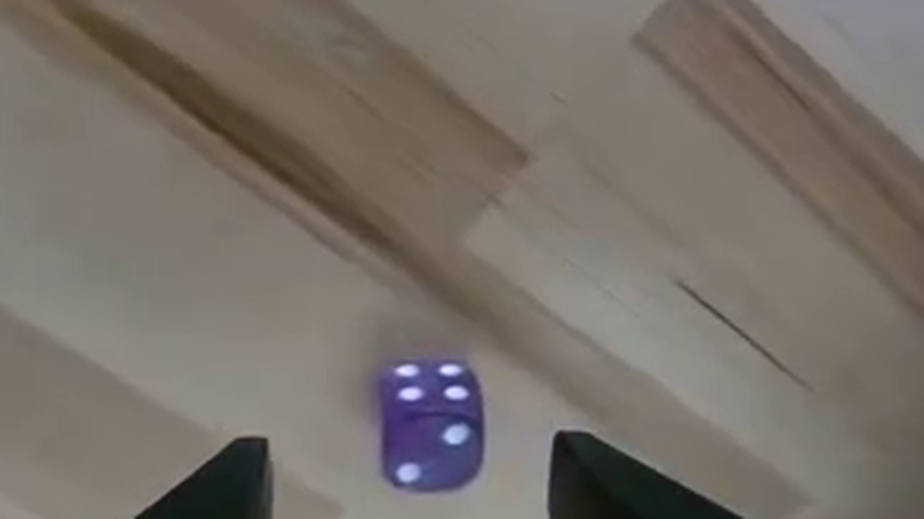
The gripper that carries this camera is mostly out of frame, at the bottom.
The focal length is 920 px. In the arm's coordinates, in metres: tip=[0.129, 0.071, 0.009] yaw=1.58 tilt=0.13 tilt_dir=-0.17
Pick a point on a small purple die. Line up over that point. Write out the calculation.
Small purple die: pixel (434, 405)
Going straight down, the gripper lands at: (431, 442)
Gap right in the picture ~ 0.000 m
Gap up in the picture ~ 0.004 m
Picture right, in the arm's axes = (cos(yaw), sin(yaw)) = (cos(1.58), sin(1.58)) = (-0.009, 1.000)
Picture up, in the arm's axes = (-sin(yaw), cos(yaw)) = (-1.000, -0.009)
Move = gap right * picture right + gap up * picture up = 0.000 * (-0.009, 1.000) + 0.004 * (-1.000, -0.009) = (-0.004, 0.000) m
Goal = tip + move = (0.129, 0.071) + (-0.004, 0.000) = (0.125, 0.071) m
Distance to move = sqrt((-0.004)**2 + 0.000**2) = 0.004 m
Already lined up (within 0.02 m)? 0.004 < 0.02, so yes
